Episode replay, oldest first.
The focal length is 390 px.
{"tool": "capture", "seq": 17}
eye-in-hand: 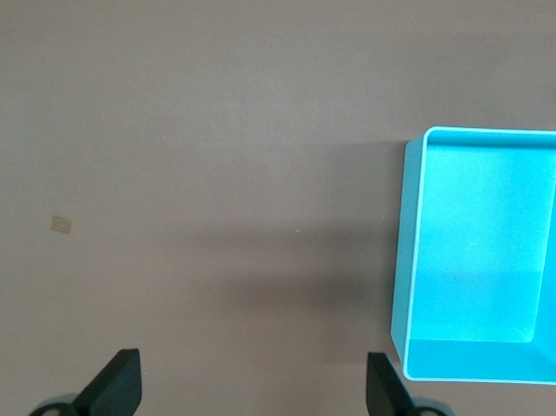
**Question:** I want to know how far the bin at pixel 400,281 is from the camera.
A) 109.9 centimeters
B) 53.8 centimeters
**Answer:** B

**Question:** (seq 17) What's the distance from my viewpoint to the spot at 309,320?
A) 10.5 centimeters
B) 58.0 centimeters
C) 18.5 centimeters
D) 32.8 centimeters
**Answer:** B

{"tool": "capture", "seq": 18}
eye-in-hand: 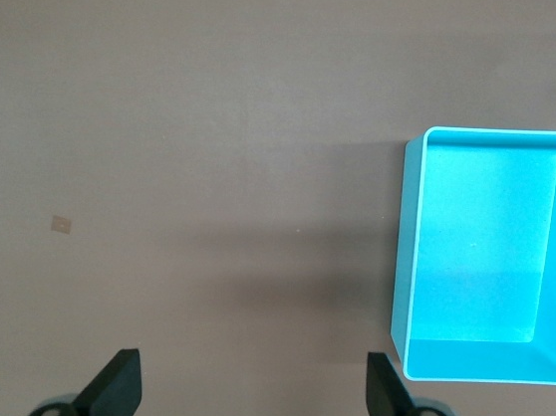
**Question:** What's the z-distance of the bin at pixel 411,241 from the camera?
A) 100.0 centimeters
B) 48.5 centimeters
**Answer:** B

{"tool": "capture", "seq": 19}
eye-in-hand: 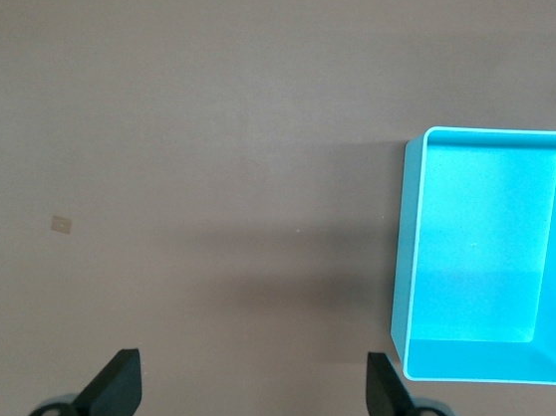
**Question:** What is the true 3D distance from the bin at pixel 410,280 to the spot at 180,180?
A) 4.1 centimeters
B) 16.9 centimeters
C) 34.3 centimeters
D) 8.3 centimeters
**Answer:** C

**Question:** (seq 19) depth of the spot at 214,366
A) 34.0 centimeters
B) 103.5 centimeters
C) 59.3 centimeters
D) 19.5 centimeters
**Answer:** C

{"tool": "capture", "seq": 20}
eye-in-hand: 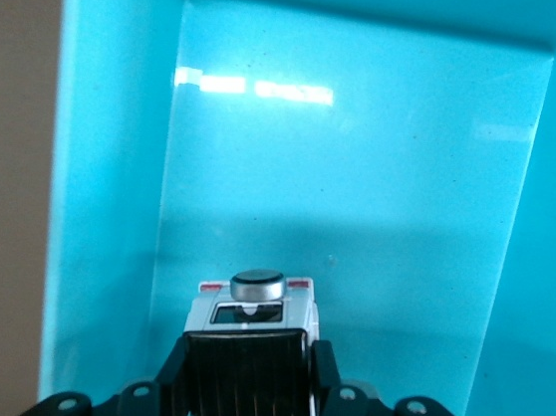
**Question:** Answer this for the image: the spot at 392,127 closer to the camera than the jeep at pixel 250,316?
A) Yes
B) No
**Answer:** B

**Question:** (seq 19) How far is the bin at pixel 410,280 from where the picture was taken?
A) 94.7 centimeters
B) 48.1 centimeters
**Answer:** B

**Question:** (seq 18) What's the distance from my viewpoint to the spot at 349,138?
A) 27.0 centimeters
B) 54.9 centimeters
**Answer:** B

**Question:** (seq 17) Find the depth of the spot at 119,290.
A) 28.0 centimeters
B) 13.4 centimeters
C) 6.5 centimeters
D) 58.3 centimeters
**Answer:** D

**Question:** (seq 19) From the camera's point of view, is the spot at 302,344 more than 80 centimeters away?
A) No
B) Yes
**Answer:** A

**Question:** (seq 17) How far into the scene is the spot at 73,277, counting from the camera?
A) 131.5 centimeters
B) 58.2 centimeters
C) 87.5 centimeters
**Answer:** B

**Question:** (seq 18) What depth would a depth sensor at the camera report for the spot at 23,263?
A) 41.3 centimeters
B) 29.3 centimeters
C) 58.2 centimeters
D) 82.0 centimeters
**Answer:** C

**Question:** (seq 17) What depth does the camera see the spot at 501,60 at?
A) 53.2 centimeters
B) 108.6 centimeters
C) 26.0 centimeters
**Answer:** A

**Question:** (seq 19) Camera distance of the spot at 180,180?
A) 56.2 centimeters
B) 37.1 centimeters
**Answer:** A

